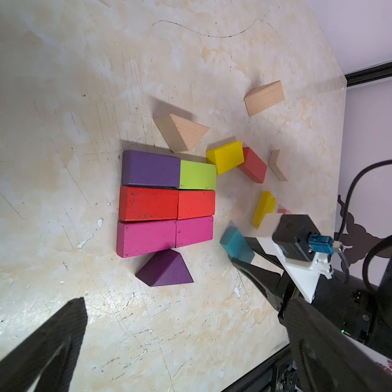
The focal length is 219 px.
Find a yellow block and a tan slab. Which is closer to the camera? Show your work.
Yellow block: at (225, 156), depth ≈ 28.5 cm
Tan slab: at (276, 169), depth ≈ 39.5 cm
Comparison: 28.5 < 39.5
Closer to the camera: yellow block
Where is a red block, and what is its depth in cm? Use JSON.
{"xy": [253, 165], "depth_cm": 33.1}
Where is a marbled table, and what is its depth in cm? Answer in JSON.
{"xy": [4, 169], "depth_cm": 15.0}
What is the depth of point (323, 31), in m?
0.561
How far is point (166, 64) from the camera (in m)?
0.235
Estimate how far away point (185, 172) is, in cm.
24.0
